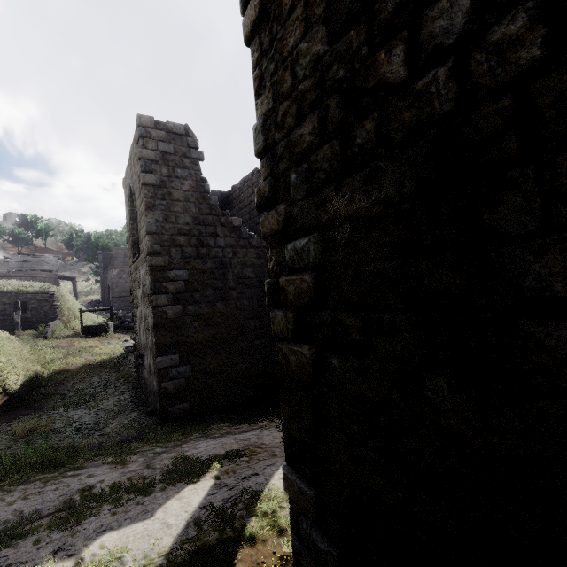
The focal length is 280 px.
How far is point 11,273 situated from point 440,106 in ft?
164

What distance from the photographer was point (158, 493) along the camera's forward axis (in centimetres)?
558

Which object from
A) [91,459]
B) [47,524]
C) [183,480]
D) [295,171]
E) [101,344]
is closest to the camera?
[295,171]

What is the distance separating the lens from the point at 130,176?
40.0ft

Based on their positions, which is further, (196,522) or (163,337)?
(163,337)

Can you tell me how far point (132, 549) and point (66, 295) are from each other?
25.8 m

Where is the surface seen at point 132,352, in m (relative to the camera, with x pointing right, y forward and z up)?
(-9.60, 18.02, -4.36)

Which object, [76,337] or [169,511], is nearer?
[169,511]

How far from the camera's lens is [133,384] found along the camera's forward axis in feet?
45.4

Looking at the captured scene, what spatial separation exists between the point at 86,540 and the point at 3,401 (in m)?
9.47

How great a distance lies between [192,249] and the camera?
10375 millimetres

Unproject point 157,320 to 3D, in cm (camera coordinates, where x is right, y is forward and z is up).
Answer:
(-424, 953, -124)

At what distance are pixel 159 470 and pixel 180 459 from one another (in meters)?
0.50

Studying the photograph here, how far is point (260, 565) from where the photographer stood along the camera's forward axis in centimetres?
420

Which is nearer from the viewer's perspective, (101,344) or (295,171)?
(295,171)

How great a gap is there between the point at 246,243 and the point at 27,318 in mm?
19626

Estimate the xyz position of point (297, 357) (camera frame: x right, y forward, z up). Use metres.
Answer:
(0.16, 3.35, -0.87)

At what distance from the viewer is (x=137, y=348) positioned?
13477mm

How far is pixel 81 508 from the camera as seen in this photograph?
5043 mm

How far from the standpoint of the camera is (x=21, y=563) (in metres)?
4.02

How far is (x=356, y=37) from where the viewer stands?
2.42 m

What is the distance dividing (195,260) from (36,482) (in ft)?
22.9

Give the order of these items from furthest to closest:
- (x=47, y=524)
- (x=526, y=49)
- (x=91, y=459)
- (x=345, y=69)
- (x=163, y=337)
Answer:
1. (x=163, y=337)
2. (x=91, y=459)
3. (x=47, y=524)
4. (x=345, y=69)
5. (x=526, y=49)
